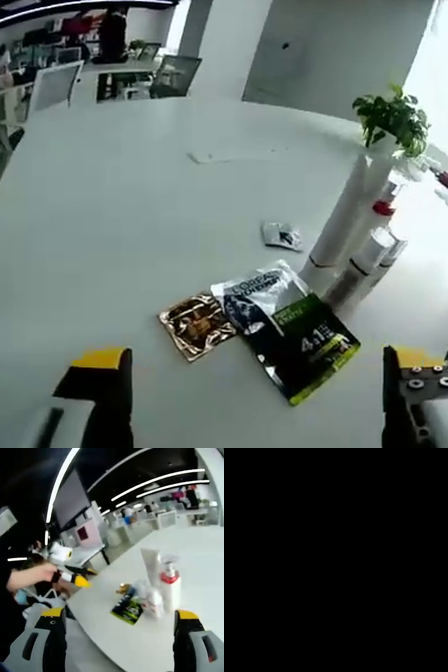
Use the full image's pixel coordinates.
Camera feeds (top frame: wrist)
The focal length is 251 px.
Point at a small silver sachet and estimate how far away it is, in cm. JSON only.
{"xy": [281, 233], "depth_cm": 38.5}
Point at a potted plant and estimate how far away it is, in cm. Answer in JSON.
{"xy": [390, 117], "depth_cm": 86.2}
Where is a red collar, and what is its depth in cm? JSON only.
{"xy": [383, 206], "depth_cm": 27.0}
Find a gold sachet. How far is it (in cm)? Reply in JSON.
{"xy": [194, 324], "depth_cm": 24.1}
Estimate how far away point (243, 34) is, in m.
2.19
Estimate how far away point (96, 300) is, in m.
0.22
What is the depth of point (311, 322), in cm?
27.5
